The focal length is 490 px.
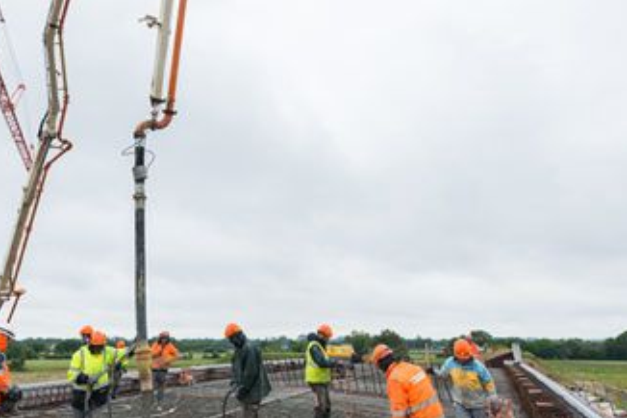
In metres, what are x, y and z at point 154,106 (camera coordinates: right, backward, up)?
(-2.38, -6.82, 1.51)

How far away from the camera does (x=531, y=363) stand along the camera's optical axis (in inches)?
1533

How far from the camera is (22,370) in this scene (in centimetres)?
5310

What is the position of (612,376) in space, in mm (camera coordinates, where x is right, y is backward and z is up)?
(42853, -86615, -24406)

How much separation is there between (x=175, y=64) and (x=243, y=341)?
459 cm

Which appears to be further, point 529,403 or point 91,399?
point 529,403

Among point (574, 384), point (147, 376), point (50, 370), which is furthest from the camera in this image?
point (50, 370)

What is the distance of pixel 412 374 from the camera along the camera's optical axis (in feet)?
21.5

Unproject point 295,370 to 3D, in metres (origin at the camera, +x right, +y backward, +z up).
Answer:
(-1.29, -26.31, -8.23)

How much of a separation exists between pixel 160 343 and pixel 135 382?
4.30 m

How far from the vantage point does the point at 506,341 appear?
59.2m

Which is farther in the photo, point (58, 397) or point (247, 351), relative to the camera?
point (58, 397)

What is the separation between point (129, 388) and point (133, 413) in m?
4.68

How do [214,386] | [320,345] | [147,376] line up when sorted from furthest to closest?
1. [214,386]
2. [320,345]
3. [147,376]

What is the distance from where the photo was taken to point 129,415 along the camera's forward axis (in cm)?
1217

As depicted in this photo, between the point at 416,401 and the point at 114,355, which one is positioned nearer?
the point at 416,401

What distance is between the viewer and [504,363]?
3935 centimetres

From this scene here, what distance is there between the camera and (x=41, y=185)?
530 inches

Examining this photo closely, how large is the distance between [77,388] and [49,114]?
26.5 feet

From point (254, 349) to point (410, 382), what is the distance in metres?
2.60

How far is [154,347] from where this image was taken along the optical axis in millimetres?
14077

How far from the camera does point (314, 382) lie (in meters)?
9.38

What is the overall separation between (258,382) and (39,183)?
954 cm
